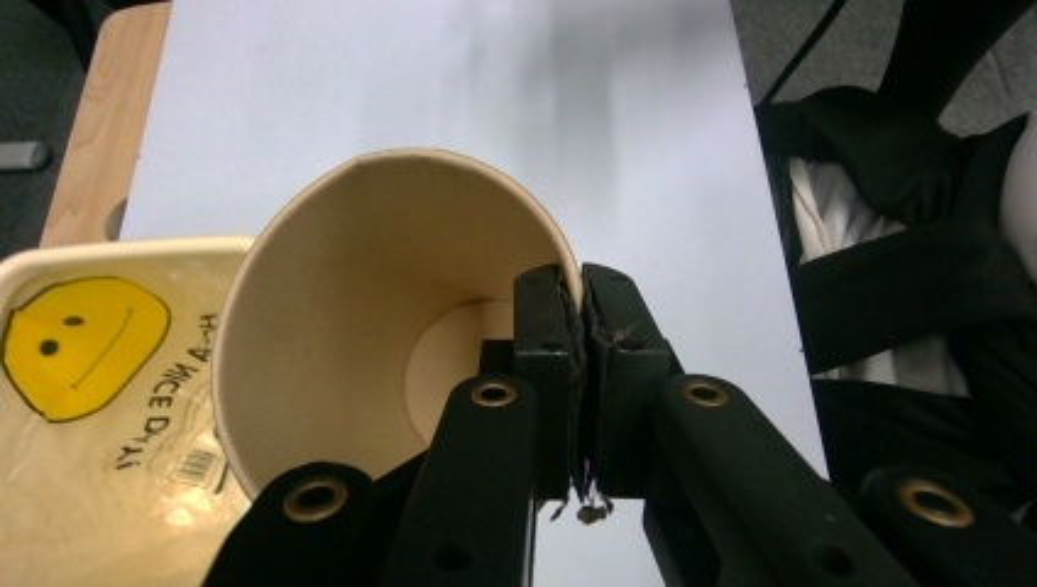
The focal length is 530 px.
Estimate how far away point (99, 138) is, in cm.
49.2
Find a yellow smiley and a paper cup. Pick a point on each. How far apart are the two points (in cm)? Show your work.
Yellow smiley: pixel (89, 328), depth: about 28.2 cm
Paper cup: pixel (368, 299), depth: about 17.7 cm
Difference in the image plane: about 18.0 cm
Depth difference = 28.2 - 17.7 = 10.5 cm
Straight-line distance = sqrt(difference in the image plane^2 + depth difference^2) = sqrt(18.0^2 + 10.5^2) = 20.8 cm
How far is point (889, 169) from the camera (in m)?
0.35
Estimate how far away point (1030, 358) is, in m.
0.27
